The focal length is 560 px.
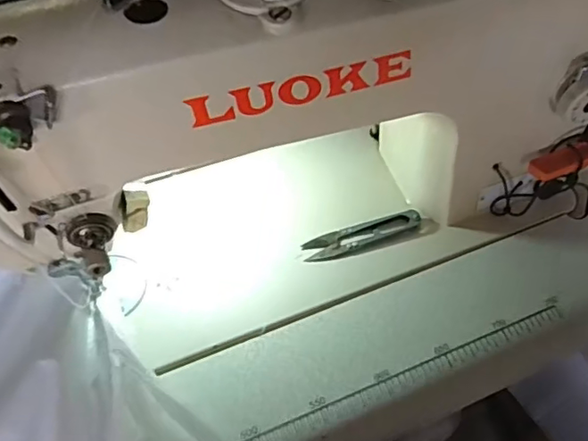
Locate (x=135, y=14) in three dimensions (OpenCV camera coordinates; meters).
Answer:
(-0.076, -0.102, 0.316)

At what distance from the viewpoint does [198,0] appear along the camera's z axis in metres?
0.319

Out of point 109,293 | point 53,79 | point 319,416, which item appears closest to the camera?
point 53,79

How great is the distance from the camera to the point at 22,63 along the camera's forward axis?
0.303 meters

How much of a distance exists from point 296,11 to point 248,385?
256 millimetres

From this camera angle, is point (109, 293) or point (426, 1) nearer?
point (426, 1)

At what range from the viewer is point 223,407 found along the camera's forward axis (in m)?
0.409

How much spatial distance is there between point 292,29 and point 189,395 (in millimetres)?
256

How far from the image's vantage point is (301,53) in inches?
12.25

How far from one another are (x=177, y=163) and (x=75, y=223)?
0.224 ft

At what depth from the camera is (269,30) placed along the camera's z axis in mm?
305

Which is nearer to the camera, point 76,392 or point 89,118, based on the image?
point 89,118

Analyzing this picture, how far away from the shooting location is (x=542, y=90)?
0.390 metres

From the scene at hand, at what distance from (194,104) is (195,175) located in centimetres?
23.5

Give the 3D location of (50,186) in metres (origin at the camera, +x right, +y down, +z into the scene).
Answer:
(-0.124, -0.016, 0.331)

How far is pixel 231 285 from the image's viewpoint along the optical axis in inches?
19.12

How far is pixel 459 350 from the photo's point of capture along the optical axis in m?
0.413

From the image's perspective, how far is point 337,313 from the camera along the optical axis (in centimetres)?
44.6

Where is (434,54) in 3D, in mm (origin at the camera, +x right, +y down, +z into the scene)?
(84, -97, 331)

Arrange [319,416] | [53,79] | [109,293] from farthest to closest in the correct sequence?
[109,293]
[319,416]
[53,79]

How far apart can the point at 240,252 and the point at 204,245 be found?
0.031 metres

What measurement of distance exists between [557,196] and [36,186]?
0.412 m
